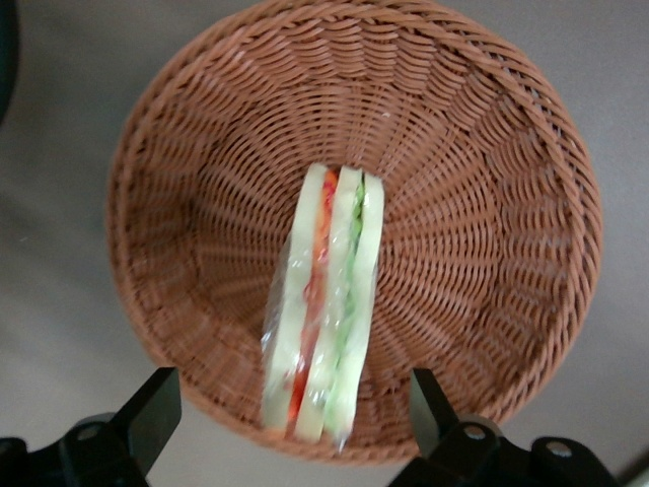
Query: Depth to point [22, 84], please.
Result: Maybe 28.3 cm.
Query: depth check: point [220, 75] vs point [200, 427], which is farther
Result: Farther: point [200, 427]
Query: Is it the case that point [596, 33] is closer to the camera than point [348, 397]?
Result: no
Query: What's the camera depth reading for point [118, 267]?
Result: 25.5 cm.
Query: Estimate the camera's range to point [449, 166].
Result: Point [449, 166] sits about 24.6 cm away.
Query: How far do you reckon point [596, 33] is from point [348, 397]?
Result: It comes to 25.0 cm.
